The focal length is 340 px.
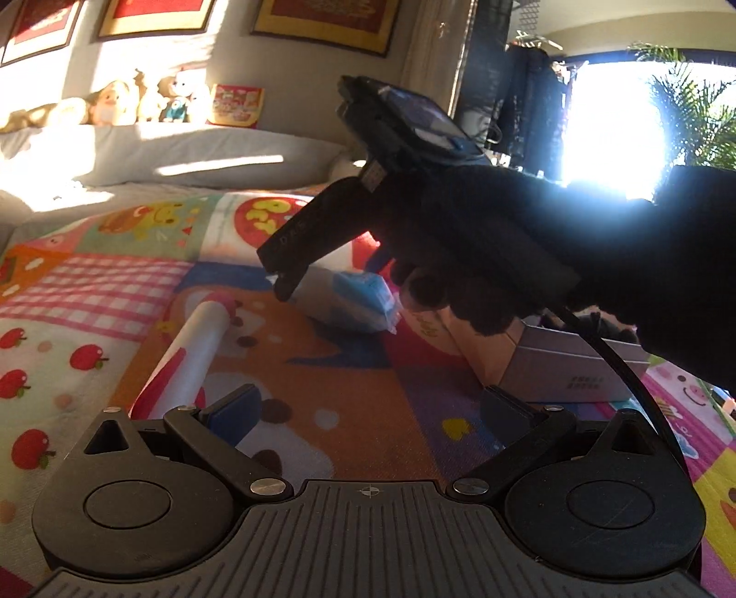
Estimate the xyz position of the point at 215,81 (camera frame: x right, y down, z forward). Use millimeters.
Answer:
(-716, -1033, 1239)

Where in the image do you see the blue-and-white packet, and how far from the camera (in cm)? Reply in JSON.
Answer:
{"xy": [354, 299], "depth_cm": 28.0}

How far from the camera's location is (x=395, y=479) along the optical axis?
166 millimetres

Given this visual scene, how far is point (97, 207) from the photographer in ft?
2.516

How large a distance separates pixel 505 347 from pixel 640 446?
183 millimetres

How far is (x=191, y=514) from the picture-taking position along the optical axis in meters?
0.048

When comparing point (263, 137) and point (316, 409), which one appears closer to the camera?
point (316, 409)

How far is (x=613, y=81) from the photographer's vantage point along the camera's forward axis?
5.781 ft

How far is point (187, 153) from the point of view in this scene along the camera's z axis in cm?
117.2

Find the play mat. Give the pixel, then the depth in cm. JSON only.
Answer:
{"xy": [321, 414], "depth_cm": 20.1}

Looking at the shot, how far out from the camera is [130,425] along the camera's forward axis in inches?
2.89

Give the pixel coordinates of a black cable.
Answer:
(634, 382)

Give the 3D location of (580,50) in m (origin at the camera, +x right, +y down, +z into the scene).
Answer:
(1.913, -2.283, 2.015)

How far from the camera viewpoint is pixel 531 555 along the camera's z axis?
1.57 inches

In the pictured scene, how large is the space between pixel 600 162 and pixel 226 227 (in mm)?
2754

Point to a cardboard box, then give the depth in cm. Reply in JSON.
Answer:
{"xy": [552, 363], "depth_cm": 23.7}

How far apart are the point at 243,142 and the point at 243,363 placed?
1.303 meters

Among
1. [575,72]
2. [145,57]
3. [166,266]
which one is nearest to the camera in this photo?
[166,266]

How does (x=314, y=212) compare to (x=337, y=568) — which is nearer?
(x=337, y=568)

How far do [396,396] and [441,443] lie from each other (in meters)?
0.050

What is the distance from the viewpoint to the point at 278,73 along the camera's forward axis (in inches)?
51.10
